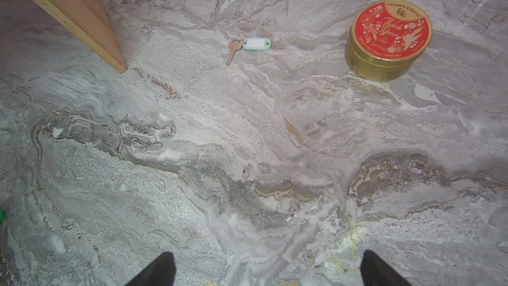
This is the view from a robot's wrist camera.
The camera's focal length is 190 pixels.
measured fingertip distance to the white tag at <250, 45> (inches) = 13
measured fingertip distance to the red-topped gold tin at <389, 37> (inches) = 12
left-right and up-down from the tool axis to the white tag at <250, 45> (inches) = left by 1 and up by 4
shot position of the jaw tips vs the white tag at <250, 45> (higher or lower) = lower
